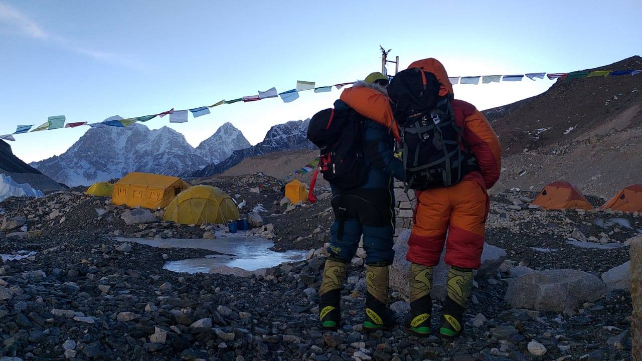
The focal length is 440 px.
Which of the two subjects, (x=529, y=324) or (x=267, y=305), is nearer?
(x=529, y=324)

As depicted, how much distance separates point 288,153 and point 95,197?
47.7 metres

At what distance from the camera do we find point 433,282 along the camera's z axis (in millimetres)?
4109

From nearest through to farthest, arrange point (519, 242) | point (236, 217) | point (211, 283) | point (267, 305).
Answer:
1. point (267, 305)
2. point (211, 283)
3. point (519, 242)
4. point (236, 217)

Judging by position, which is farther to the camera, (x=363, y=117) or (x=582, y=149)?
(x=582, y=149)

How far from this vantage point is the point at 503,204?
11.9 m

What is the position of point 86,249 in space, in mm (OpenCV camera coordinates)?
(-3623, 1063, 6758)

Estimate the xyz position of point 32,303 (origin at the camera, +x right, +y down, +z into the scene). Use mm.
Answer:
(-1868, 798, 2842)

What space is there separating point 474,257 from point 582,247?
21.6ft

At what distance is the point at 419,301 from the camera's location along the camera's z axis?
309 cm

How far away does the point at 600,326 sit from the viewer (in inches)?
126

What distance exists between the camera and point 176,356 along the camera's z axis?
256cm

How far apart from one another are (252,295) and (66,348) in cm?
228

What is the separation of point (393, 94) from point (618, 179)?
2090 cm

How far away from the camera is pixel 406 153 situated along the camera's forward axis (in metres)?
2.97

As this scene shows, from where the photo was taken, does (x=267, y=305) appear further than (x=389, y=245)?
Yes

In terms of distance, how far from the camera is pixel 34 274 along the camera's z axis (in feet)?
13.5

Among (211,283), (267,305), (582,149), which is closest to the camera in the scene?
(267,305)

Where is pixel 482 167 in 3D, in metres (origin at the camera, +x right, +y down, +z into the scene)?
(1.12, -0.09, 3.05)

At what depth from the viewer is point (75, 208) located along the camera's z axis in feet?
50.4

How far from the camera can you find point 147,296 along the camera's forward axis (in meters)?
3.97

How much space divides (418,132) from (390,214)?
0.64m

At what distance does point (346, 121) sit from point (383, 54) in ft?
18.9
